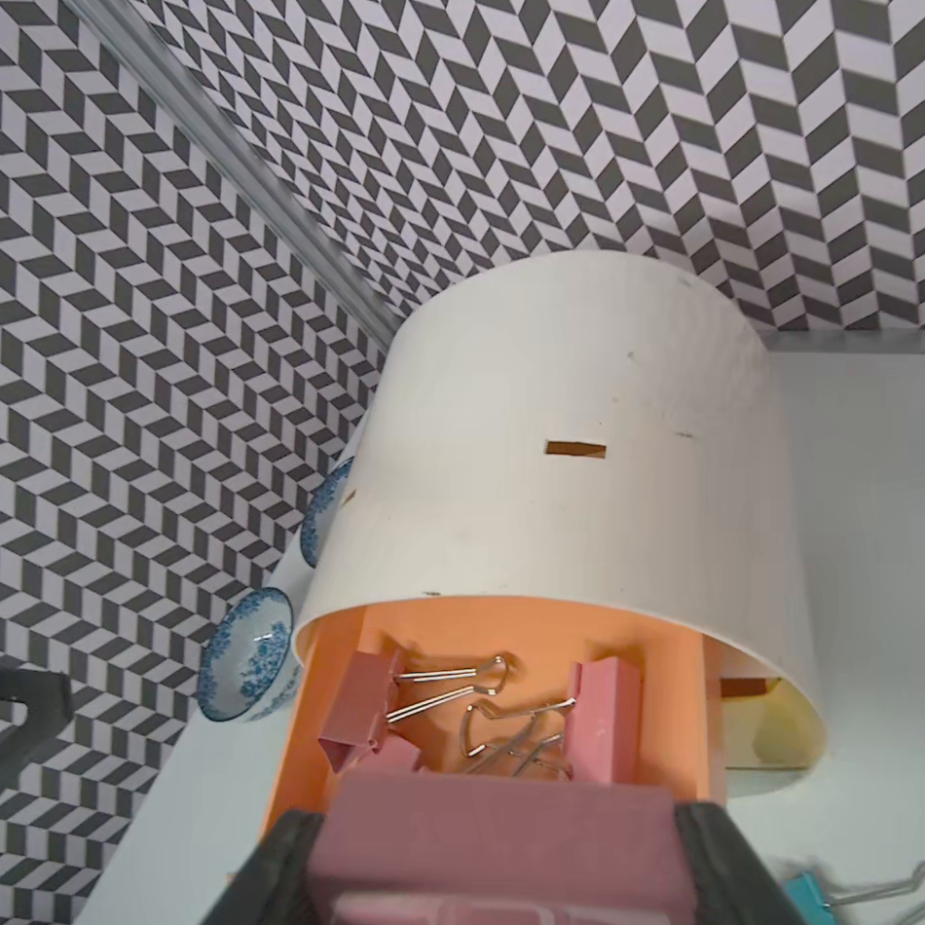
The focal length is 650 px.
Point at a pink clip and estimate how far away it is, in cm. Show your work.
Position in the image: (608, 687)
Opposite edges: (565, 718), (639, 721)
Apparent span = √((639 - 565)² + (721 - 718)²) = 74 px
Physical span ≈ 2.5 cm
Distance = focal length · physical span / apparent span = 650 · 2.5 / 74 = 22.0 cm
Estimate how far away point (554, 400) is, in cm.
25.0
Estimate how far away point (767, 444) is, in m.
0.271
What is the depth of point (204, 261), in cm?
68.4
